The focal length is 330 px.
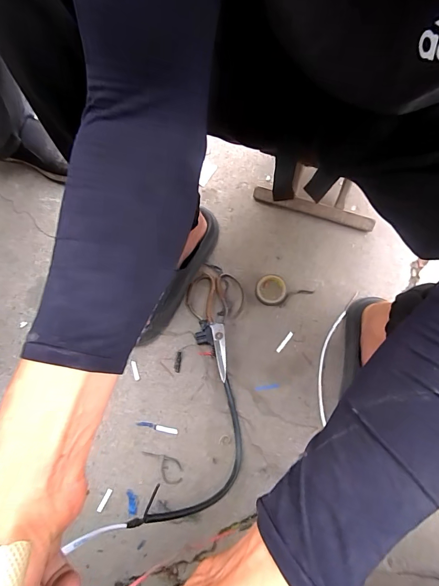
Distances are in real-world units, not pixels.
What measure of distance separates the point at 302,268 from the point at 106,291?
50.3 cm

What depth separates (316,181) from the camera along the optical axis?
483 millimetres

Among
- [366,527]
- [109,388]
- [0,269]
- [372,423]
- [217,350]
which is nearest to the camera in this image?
[366,527]

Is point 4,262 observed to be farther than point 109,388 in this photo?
Yes

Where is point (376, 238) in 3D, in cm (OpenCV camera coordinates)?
(30.7, -10.4, 66.2)

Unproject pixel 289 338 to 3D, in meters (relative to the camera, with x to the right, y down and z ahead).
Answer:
(0.130, 0.085, 0.615)

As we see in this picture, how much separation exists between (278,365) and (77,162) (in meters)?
0.478

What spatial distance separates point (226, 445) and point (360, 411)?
1.382ft

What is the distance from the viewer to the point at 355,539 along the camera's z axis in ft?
0.521

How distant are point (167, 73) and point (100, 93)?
0.044 meters

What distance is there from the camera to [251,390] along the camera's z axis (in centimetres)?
59.0

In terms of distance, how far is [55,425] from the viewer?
0.191 meters

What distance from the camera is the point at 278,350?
60.9 cm

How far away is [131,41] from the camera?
8.20 inches

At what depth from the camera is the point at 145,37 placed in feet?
0.685

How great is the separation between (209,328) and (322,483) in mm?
428

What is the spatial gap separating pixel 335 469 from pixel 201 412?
1.414ft

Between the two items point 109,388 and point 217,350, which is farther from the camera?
point 217,350

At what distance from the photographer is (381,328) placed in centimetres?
49.9

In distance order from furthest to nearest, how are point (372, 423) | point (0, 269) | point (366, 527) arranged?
point (0, 269)
point (372, 423)
point (366, 527)

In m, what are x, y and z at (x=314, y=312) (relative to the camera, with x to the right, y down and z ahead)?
(0.178, 0.038, 0.627)

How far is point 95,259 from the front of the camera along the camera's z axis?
214 mm

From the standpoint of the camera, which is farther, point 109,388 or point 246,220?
point 246,220
